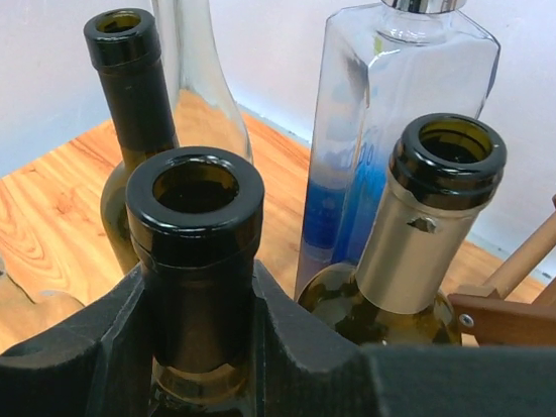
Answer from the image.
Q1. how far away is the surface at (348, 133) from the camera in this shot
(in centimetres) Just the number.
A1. 22.2

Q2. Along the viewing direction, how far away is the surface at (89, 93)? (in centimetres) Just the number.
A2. 60.7

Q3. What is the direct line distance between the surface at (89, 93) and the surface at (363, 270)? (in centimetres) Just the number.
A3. 57.0

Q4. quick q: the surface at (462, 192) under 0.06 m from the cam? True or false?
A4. false

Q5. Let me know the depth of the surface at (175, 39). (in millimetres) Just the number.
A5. 260

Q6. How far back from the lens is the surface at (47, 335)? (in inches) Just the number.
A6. 3.1

